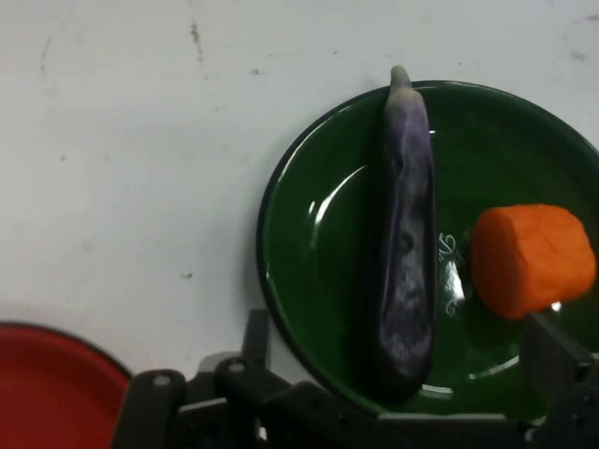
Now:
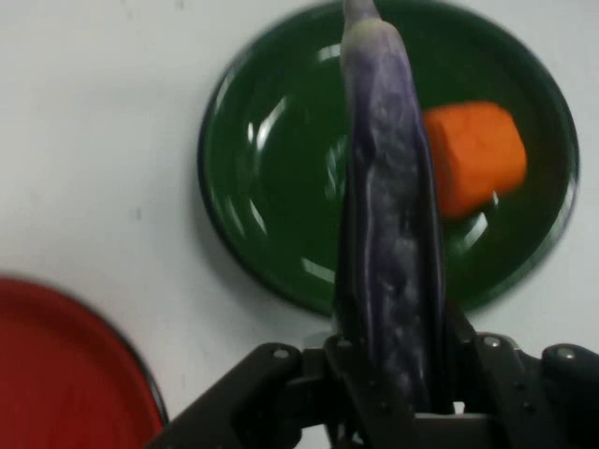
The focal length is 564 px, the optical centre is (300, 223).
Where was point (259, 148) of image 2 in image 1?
[317, 224]
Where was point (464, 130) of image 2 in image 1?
[534, 231]
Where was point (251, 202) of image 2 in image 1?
[304, 277]
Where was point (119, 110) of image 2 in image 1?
[184, 166]
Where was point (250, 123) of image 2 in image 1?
[313, 199]
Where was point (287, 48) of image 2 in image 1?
[358, 126]
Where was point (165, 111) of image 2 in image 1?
[228, 172]
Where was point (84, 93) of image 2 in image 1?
[153, 145]
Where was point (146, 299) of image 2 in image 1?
[184, 361]
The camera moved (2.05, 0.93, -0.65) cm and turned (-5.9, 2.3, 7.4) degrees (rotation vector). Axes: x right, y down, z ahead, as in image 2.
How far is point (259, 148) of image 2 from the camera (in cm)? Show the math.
Same point in image 1: (317, 224)
Lens distortion: small
Without the rotation = (317, 224) rotated by (5.9, -2.3, -7.4) degrees = (291, 165)
Parallax in x = 291 − 259 = 32 px
Pixels from centre = 291 − 300 = -9 px
Depth = (focal length × move right − pixels from centre × move ahead) ÷ parallax = (564 × 2.05 − (-9) × (-0.65)) ÷ 32 = (1156.2 − 5.85) ÷ 32 = 1150.35 ÷ 32 = 35.9 cm
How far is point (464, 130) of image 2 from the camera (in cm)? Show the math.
Same point in image 1: (534, 231)
Lens distortion: small
Without the rotation = (534, 231) rotated by (5.9, -2.3, -7.4) degrees = (505, 145)
Parallax in x = 505 − 464 = 41 px
Pixels from centre = 505 − 300 = 205 px
Depth = (focal length × move right − pixels from centre × move ahead) ÷ parallax = (564 × 2.05 − 205 × (-0.65)) ÷ 41 = (1156.2 − (-133.25)) ÷ 41 = 1289.45 ÷ 41 = 31.5 cm
